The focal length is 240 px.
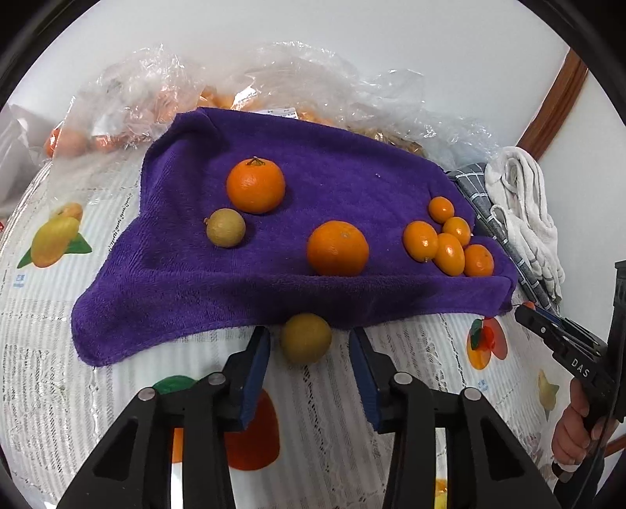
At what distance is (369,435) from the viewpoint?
0.363ft

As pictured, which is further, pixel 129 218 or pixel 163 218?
pixel 129 218

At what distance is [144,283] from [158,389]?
0.179 feet

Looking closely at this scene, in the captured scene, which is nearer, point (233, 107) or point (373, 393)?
point (373, 393)

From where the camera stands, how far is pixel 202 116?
0.512ft

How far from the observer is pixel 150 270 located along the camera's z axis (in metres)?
0.089

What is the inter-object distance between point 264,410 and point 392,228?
18.5cm

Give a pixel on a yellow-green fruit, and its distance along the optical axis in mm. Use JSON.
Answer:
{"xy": [305, 338], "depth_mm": 111}

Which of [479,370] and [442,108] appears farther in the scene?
[442,108]

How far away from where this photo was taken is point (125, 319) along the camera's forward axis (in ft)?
0.290

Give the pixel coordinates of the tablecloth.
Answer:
[43,313]

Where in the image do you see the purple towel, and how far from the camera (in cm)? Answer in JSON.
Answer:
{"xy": [187, 274], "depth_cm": 9.5}

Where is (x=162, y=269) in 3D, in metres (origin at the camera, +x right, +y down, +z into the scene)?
(-0.068, -0.001, 0.097)

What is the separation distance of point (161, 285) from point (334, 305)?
85mm

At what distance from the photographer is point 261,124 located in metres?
0.216

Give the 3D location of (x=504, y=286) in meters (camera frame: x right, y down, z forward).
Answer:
(0.196, 0.015, 0.183)

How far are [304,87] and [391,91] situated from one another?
0.123 metres

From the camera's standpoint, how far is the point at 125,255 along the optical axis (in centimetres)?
8.8

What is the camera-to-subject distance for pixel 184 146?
148mm

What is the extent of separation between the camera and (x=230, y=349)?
11.8 centimetres
